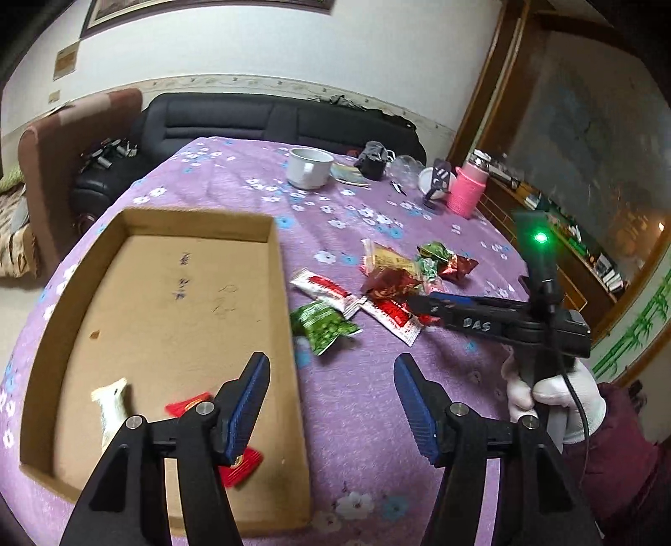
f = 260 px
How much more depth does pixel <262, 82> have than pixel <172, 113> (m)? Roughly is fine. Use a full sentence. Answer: The offset in depth of pixel <262, 82> relative to pixel <172, 113> is 0.18 m.
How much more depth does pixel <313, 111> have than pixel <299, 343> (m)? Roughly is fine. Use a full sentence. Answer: The offset in depth of pixel <313, 111> relative to pixel <299, 343> is 1.03 m.
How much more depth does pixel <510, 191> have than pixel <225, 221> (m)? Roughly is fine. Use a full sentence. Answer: The offset in depth of pixel <510, 191> relative to pixel <225, 221> is 0.74 m.
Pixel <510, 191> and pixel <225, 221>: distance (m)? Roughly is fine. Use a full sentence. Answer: A string stretched from pixel <510, 191> to pixel <225, 221> would measure 1.35 m.
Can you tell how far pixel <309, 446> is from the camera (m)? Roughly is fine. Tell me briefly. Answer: The camera is separated from pixel <309, 446> by 0.16 m.
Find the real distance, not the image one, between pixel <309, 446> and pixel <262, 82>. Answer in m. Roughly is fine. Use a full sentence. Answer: In the real scene, pixel <309, 446> and pixel <262, 82> are separated by 1.82 m, point to point.
